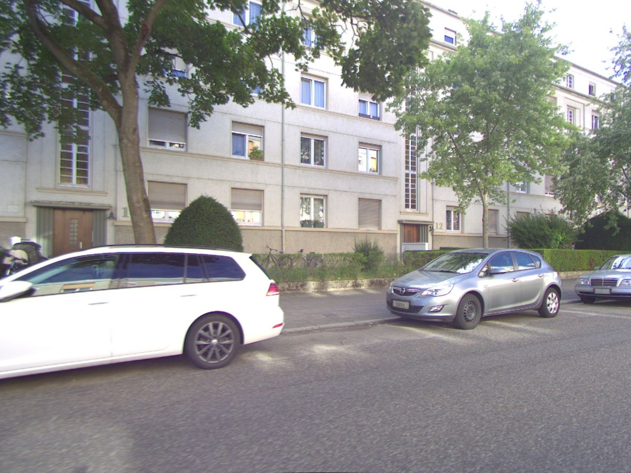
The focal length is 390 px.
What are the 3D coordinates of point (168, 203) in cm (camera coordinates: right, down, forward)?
(-635, -139, 1702)

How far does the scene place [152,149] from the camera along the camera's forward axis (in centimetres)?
1660

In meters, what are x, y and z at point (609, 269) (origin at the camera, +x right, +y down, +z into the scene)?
(7.92, 0.85, 10.23)

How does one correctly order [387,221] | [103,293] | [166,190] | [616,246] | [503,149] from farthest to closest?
1. [616,246]
2. [387,221]
3. [166,190]
4. [503,149]
5. [103,293]

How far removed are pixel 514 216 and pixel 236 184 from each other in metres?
16.5

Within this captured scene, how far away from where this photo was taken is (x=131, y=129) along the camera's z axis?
28.5 ft

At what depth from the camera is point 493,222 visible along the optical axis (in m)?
27.3

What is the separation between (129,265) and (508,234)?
2374 cm

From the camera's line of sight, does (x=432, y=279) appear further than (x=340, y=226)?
No

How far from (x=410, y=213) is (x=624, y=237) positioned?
1392 cm

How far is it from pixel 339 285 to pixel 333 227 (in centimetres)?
877

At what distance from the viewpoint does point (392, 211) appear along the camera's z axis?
22.7m

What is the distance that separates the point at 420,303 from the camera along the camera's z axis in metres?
6.98

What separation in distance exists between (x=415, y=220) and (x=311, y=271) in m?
12.6

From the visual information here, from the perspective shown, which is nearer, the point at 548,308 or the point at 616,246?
the point at 548,308

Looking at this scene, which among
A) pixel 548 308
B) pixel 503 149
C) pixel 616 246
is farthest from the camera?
pixel 616 246

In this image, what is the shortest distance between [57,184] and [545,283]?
16587mm

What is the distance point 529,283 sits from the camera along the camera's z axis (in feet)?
26.6

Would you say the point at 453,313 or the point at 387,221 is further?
the point at 387,221

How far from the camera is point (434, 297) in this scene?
6.93 m

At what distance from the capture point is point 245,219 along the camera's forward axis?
18.7 metres

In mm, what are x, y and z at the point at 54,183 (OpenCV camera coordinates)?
(-9922, -1915, 15041)

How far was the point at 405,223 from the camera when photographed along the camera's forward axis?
23.9 meters
